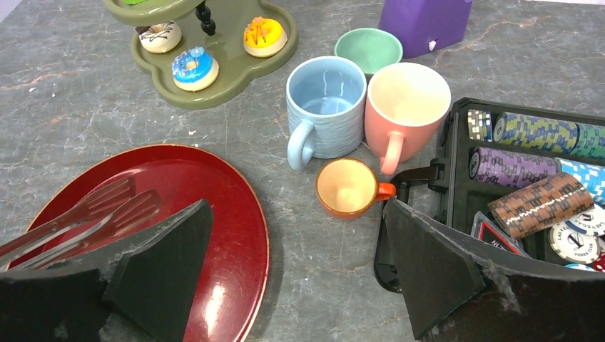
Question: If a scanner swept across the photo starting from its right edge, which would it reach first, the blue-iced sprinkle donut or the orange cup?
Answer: the orange cup

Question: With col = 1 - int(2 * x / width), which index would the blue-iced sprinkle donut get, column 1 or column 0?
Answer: column 1

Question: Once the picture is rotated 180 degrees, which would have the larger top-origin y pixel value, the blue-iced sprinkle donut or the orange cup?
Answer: the blue-iced sprinkle donut

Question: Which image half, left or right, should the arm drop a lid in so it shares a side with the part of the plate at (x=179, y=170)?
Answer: left

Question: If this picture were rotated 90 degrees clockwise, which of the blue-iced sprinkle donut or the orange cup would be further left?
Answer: the orange cup

